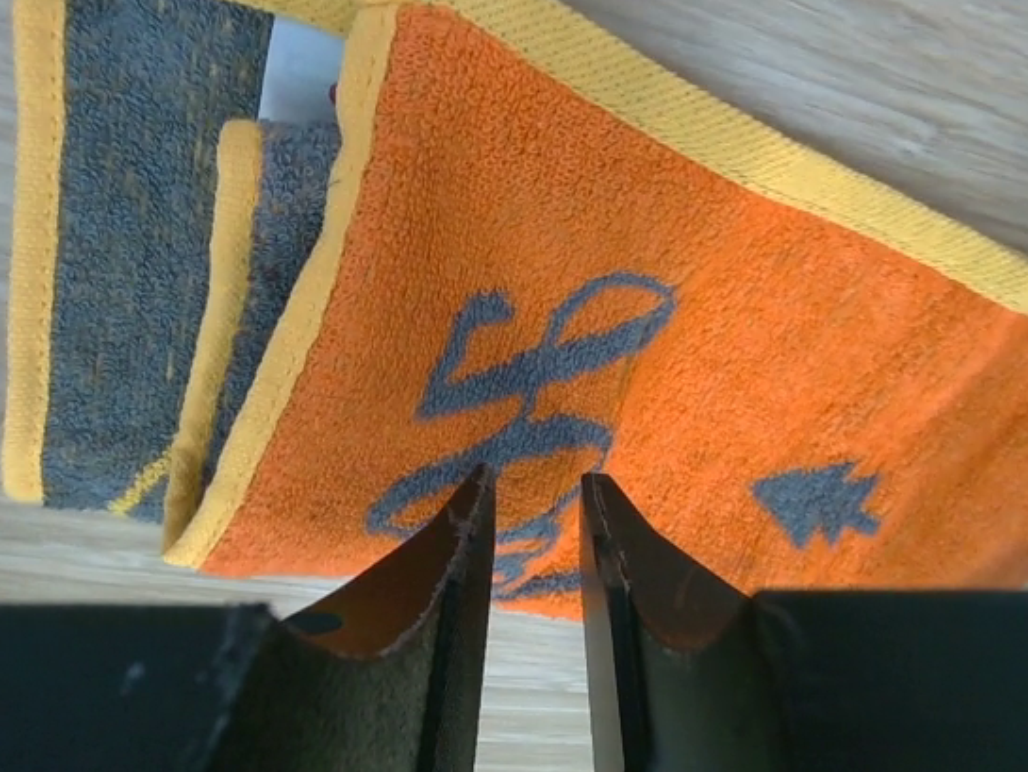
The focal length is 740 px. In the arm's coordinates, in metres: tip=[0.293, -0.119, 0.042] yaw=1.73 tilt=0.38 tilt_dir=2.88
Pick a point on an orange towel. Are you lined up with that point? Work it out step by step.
Orange towel: at (576, 268)
Going straight down, the gripper lands at: (535, 456)
Offset right in the picture ≈ 0.009 m
Offset up in the picture ≈ 0.040 m
Picture right, in the arm's axes = (cos(yaw), sin(yaw)) = (cos(1.73), sin(1.73)) = (-0.159, 0.987)
Picture up, in the arm's axes = (-sin(yaw), cos(yaw)) = (-0.987, -0.159)
Move = offset right × picture right + offset up × picture up = 0.009 × (-0.159, 0.987) + 0.040 × (-0.987, -0.159) = (-0.041, 0.003) m
Target = tip + move = (0.293, -0.119) + (-0.041, 0.003) = (0.252, -0.116) m
Length of the move = √((-0.041)² + 0.003²) = 0.041 m
Lined up (within 0.02 m)? 0.041 ≥ 0.02, so no
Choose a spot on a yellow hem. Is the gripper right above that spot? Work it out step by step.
Yellow hem: at (240, 146)
Going straight down, the gripper lands at: (535, 456)
Offset right in the picture ≈ -0.047 m
Offset up in the picture ≈ 0.064 m
Picture right, in the arm's axes = (cos(yaw), sin(yaw)) = (cos(1.73), sin(1.73)) = (-0.159, 0.987)
Picture up, in the arm's axes = (-sin(yaw), cos(yaw)) = (-0.987, -0.159)
Move = offset right × picture right + offset up × picture up = -0.047 × (-0.159, 0.987) + 0.064 × (-0.987, -0.159) = (-0.056, -0.057) m
Target = tip + move = (0.293, -0.119) + (-0.056, -0.057) = (0.237, -0.176) m
Length of the move = √((-0.056)² + (-0.057)²) = 0.080 m
Lined up (within 0.02 m)? 0.080 ≥ 0.02, so no
